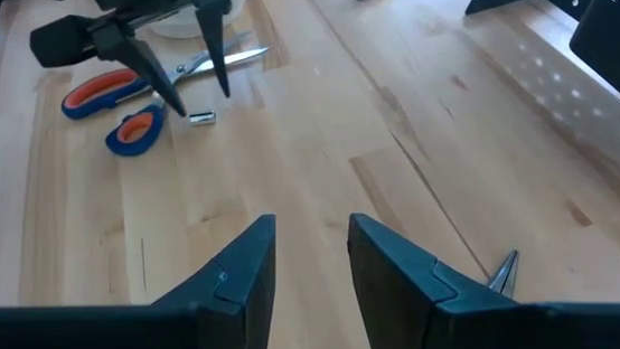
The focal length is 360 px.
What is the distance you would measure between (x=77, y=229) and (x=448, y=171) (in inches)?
11.15

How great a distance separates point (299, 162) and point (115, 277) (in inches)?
6.13

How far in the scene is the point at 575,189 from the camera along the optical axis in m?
0.272

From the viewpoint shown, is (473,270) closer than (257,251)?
No

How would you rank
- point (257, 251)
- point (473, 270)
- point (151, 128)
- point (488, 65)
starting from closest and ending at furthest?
point (257, 251) → point (473, 270) → point (151, 128) → point (488, 65)

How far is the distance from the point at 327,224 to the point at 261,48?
0.213 metres

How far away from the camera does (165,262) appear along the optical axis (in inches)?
9.83

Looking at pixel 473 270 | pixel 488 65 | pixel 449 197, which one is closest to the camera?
pixel 473 270

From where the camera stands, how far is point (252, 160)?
297mm

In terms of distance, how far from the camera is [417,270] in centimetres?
7.2

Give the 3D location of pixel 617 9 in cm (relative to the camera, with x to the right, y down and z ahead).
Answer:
(16.5, -8.9, 20.1)

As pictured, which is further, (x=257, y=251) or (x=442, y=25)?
(x=442, y=25)

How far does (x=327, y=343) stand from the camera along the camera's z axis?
0.219m

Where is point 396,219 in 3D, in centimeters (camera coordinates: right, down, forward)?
(6.1, 3.2, 26.3)

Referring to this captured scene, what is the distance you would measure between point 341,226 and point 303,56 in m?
0.190

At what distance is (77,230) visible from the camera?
0.868ft

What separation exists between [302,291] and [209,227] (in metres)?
0.082

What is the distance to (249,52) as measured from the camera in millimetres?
374

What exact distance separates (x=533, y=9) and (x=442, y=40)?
0.116 metres

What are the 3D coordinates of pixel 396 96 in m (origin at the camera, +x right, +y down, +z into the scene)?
(0.077, -0.070, 0.331)

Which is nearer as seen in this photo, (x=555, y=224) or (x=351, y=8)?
(x=555, y=224)

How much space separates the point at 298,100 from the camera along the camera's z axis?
13.12 inches

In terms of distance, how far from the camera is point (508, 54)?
1.174 ft
